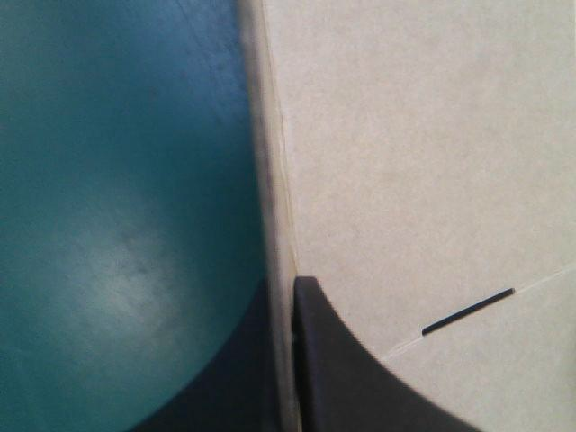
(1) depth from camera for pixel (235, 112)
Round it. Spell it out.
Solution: twenty-three centimetres
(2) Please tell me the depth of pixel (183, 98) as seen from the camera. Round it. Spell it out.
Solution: twenty-three centimetres
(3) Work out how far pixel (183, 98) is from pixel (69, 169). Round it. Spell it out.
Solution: seven centimetres
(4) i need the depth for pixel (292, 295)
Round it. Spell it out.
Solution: eleven centimetres
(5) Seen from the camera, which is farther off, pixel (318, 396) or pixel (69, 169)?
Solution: pixel (69, 169)
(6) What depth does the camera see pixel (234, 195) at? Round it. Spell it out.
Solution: twenty-three centimetres
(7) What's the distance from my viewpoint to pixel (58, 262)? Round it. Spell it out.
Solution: twenty-three centimetres
